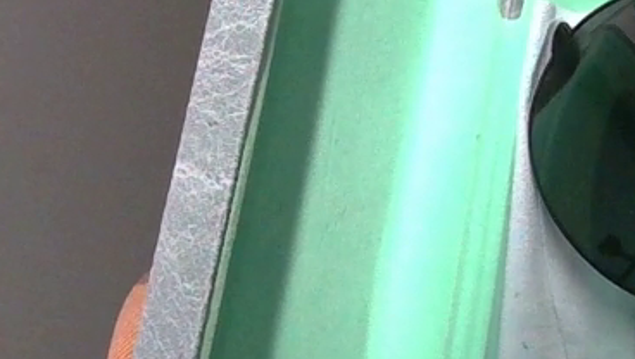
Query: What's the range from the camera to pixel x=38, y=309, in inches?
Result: 13.1 inches
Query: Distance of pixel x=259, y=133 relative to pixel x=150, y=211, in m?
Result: 0.161 metres
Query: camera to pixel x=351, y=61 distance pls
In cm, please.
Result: 14.4 centimetres
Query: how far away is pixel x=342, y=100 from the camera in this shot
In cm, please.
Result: 14.4 centimetres
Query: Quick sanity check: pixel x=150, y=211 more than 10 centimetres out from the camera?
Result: yes
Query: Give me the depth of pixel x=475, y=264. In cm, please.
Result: 15.3 centimetres
